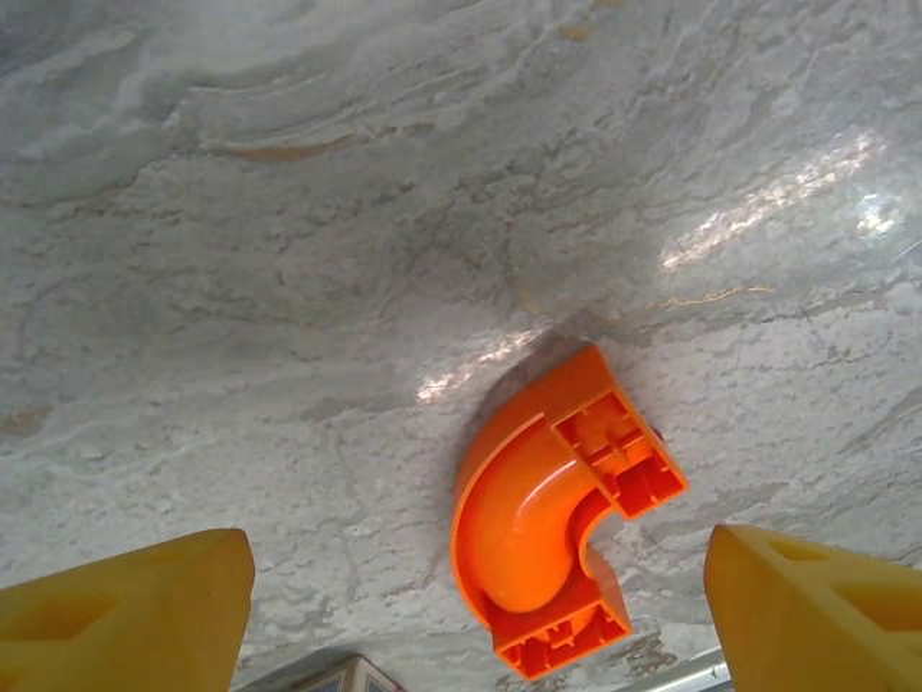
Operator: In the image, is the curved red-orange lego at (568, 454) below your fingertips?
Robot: no
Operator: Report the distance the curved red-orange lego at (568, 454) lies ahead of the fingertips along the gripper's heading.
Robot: 2.8 cm
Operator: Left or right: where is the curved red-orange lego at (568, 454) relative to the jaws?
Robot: right
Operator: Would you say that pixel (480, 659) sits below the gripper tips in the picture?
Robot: yes
